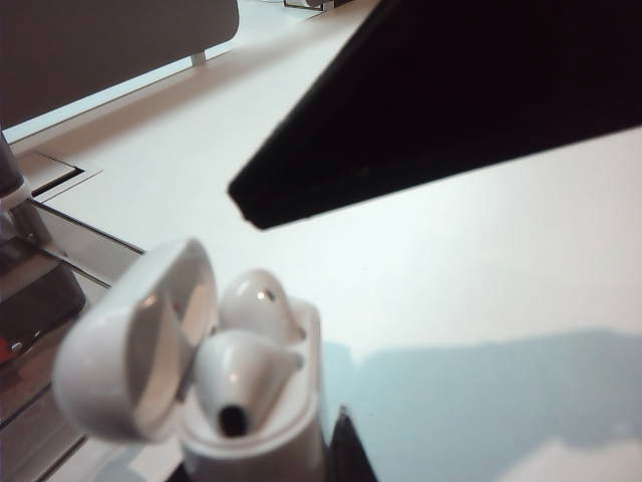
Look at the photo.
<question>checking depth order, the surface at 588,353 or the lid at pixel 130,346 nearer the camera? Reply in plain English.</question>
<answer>That's the lid at pixel 130,346.</answer>
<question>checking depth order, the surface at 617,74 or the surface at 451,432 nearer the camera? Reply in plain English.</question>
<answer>That's the surface at 617,74.</answer>
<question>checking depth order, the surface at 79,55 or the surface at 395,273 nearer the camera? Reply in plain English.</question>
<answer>That's the surface at 395,273.</answer>
